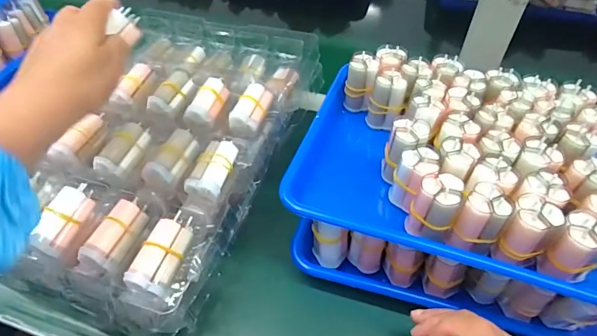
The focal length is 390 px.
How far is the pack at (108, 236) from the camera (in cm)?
34.8
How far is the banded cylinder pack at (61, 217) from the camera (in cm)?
35.6
